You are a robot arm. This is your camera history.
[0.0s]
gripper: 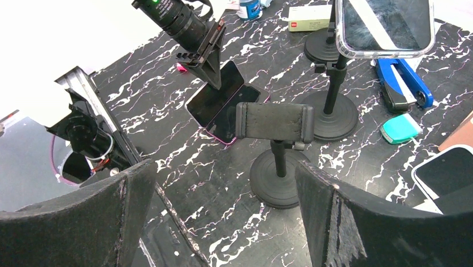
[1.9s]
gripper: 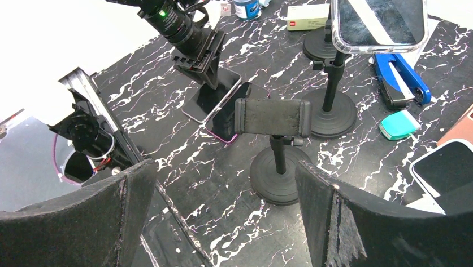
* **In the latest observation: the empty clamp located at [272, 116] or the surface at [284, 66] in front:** the empty clamp located at [272, 116]
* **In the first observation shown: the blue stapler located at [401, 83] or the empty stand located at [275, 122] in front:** the empty stand
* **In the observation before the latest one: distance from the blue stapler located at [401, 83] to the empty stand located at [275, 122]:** 0.355 m
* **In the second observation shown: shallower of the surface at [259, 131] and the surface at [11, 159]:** the surface at [259, 131]
